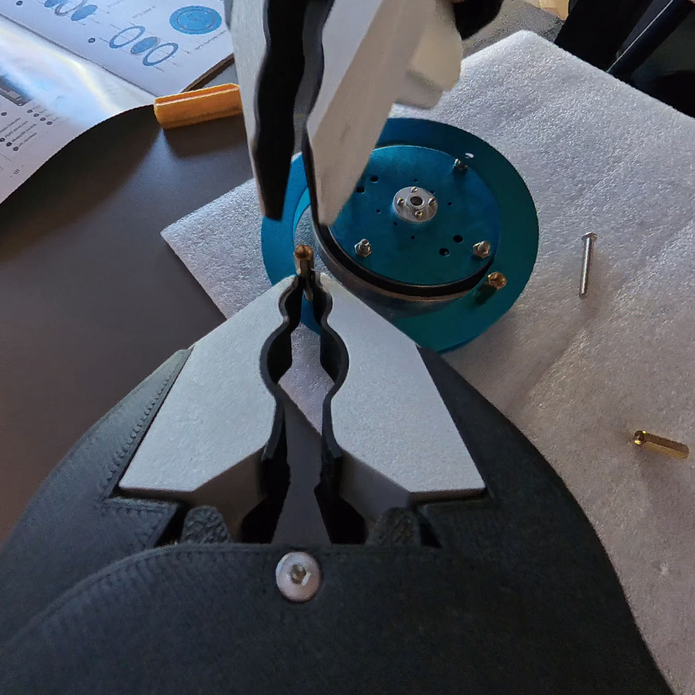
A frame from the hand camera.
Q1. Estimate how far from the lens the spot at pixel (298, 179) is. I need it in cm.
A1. Looks like 16.9 cm.

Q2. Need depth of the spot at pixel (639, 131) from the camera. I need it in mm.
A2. Approximately 238 mm.

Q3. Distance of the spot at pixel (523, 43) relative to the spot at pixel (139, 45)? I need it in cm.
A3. ~27.9 cm

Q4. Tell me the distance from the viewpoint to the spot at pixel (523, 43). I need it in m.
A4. 0.268 m, roughly.

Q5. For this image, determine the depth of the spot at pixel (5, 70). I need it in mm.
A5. 202 mm, roughly.

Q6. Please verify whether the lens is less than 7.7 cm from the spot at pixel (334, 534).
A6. No.

